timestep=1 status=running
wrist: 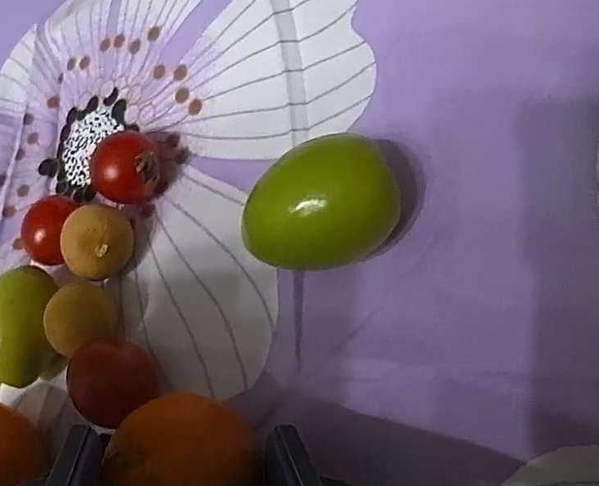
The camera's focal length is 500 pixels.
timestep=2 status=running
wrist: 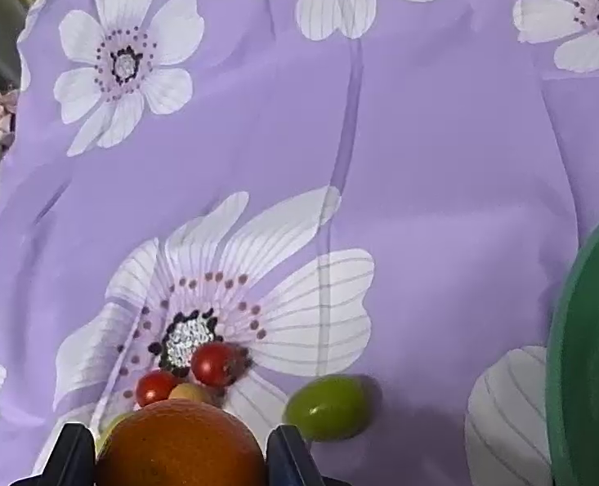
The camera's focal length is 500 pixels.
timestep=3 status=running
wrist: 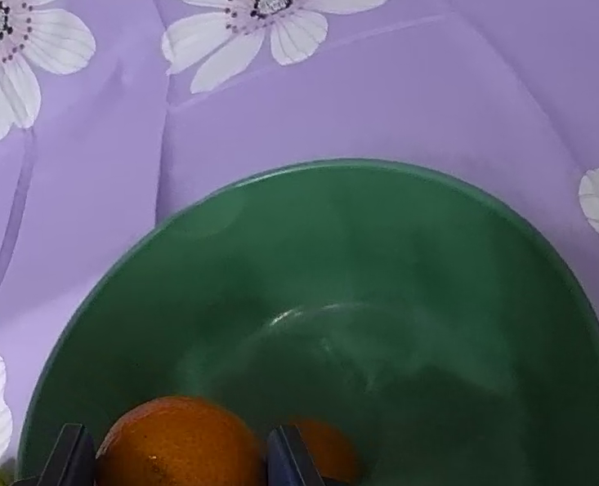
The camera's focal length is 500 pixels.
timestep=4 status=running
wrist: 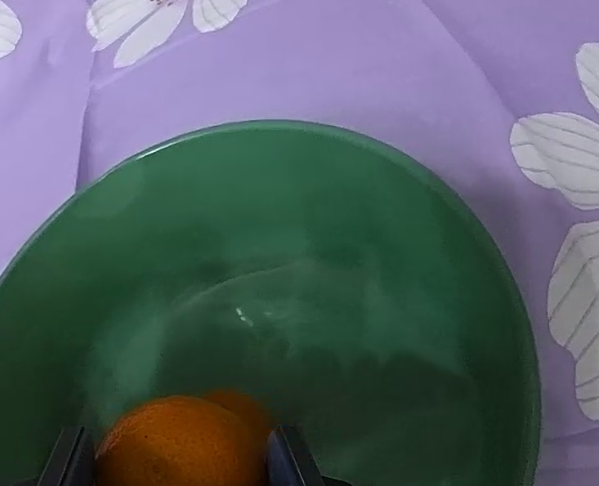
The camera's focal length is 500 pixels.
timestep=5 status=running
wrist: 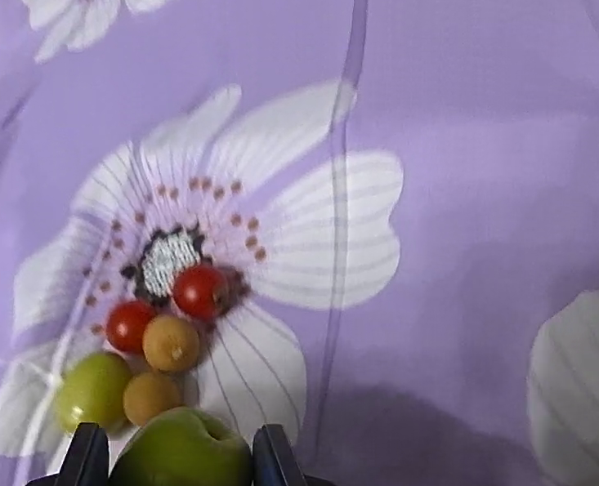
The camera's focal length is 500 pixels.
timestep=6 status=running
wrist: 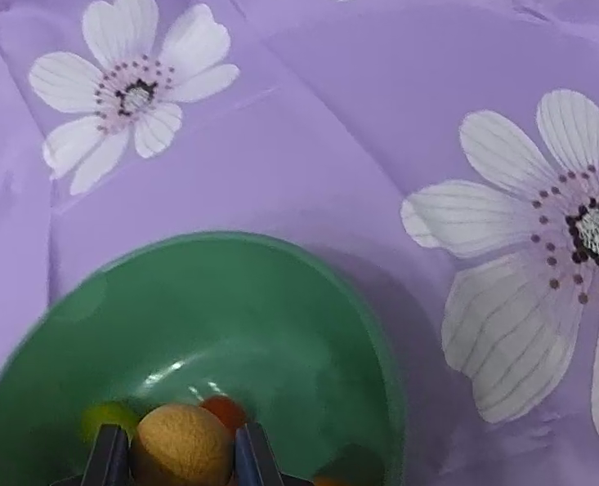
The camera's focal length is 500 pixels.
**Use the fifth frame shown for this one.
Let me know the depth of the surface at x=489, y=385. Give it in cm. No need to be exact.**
around 17 centimeters

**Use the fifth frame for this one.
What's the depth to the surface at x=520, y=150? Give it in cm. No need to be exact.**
around 21 centimeters

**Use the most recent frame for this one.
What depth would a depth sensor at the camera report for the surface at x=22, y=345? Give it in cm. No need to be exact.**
around 22 centimeters

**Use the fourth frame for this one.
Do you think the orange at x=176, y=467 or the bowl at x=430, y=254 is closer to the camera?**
the orange

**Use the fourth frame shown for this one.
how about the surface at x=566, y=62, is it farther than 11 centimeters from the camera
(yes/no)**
yes

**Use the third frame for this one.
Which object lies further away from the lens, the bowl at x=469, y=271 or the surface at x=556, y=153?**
the surface at x=556, y=153

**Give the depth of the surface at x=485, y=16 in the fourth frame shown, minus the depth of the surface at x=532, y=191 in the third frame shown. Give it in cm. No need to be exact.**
4 centimeters

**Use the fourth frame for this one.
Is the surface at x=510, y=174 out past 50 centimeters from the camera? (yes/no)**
no

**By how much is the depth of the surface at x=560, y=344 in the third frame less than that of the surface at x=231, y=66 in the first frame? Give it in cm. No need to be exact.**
3 centimeters

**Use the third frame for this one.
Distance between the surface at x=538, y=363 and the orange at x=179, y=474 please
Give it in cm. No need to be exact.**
around 13 centimeters

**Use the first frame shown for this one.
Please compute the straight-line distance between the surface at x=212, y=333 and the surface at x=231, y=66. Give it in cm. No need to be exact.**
around 9 centimeters

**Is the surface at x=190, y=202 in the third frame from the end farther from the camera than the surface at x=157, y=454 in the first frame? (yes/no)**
yes

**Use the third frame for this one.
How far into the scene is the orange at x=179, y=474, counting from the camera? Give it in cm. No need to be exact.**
around 10 centimeters

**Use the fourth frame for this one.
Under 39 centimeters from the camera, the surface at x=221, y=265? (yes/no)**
yes

